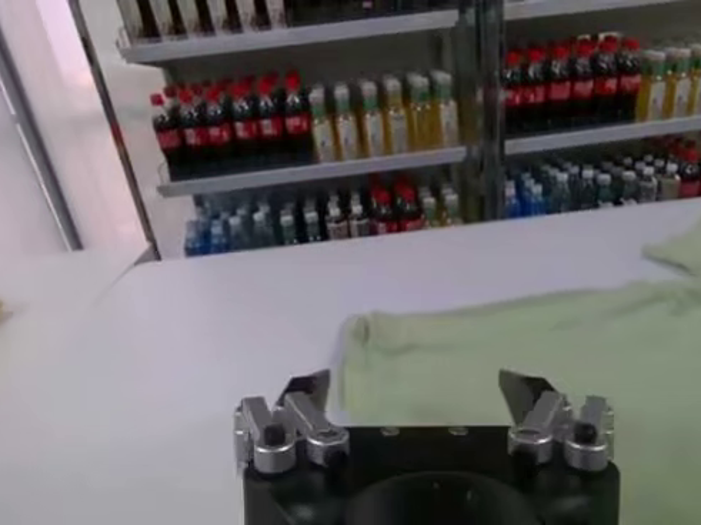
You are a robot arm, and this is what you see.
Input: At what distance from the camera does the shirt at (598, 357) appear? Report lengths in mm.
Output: It's roughly 356 mm from the lens.
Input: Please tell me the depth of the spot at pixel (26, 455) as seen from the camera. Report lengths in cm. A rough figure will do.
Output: Estimated at 35 cm.
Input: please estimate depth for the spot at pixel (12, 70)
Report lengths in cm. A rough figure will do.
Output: It's 178 cm away.
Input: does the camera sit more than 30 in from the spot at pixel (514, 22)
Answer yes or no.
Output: yes
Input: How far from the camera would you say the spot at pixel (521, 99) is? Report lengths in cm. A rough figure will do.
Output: The spot at pixel (521, 99) sits about 129 cm away.
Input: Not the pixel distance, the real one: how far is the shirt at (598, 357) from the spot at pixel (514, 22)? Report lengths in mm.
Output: About 1376 mm apart.
